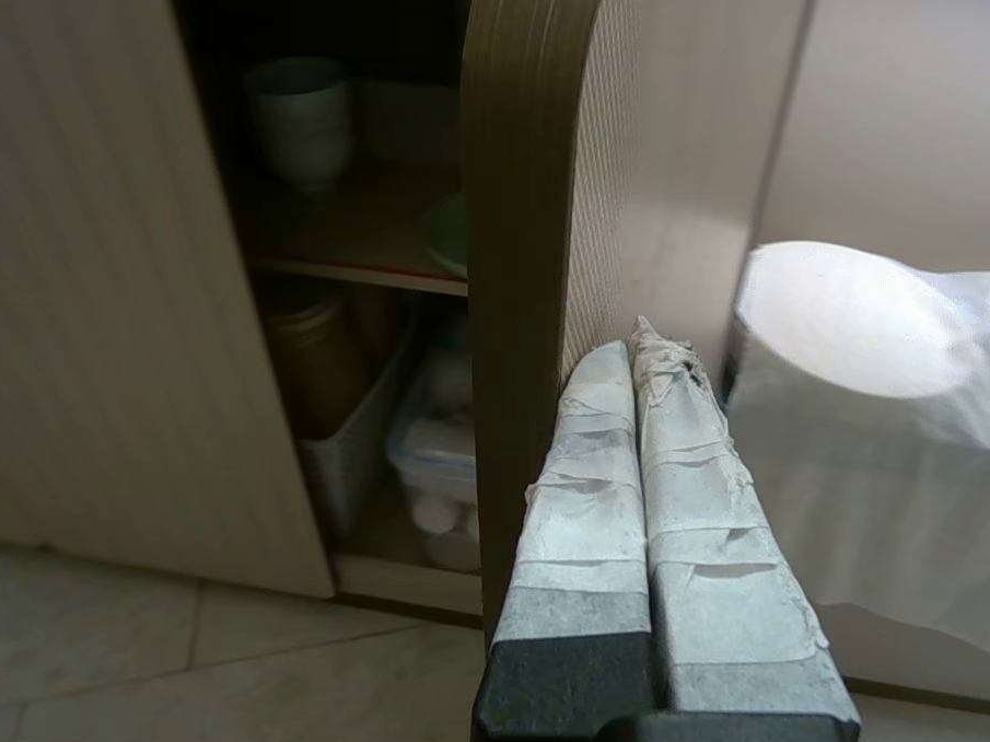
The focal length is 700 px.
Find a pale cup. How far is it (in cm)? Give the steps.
Location: (300, 116)
Edges: (257, 132), (351, 113)
Span in pixels = √((351 − 257)² + (132 − 113)²) = 96 px
Real span ≈ 10.3 cm
Distance from the camera = focal length × real span ÷ span in pixels = 700 × 10.3 ÷ 96 = 75.1 cm
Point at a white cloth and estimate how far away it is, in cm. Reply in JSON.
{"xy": [986, 459], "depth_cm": 63.5}
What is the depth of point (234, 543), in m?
0.89
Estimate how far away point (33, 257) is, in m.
0.62
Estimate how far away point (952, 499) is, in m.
0.67
